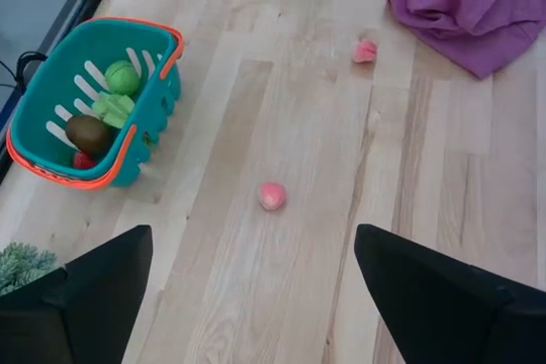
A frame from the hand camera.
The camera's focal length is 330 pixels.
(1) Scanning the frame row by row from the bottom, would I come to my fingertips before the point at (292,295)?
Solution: No.
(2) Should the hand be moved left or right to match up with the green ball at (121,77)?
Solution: Left.
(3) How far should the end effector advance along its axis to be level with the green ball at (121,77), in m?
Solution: 0.394 m.
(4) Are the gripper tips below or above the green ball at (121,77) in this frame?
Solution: Below.
